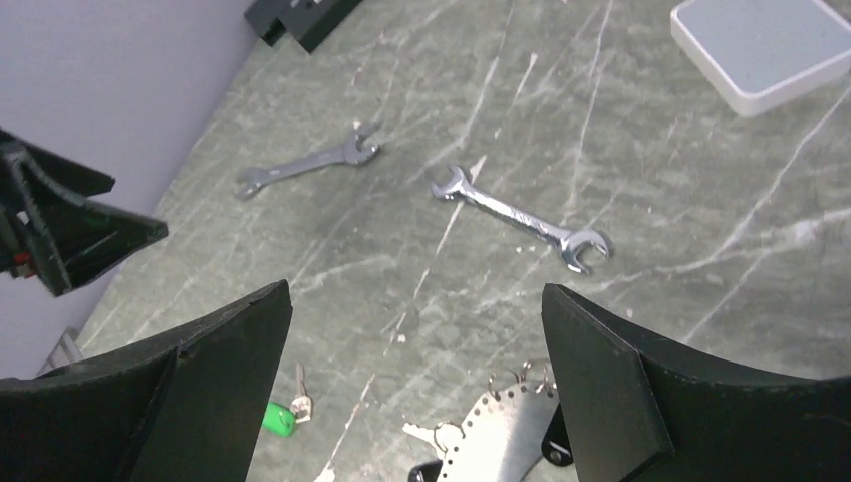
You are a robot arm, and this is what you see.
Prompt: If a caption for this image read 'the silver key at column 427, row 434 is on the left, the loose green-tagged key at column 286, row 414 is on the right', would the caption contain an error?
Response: yes

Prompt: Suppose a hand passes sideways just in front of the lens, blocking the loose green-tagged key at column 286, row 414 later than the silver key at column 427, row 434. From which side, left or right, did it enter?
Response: right

